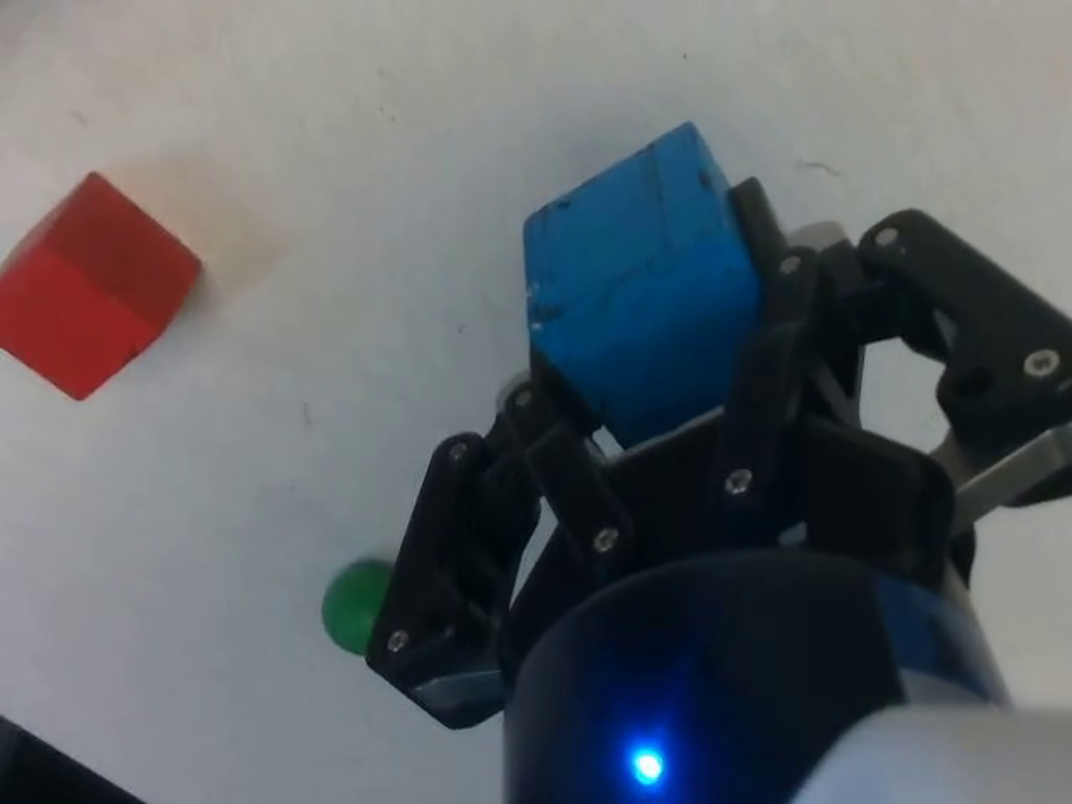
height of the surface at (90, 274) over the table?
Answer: 4.7 centimetres
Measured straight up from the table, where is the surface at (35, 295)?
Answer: 5.1 centimetres
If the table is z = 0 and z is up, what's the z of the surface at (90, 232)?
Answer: 2.9 centimetres
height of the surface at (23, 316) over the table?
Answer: 5.0 centimetres
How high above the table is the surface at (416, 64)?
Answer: 0.0 centimetres
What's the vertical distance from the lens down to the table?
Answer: 33.1 centimetres
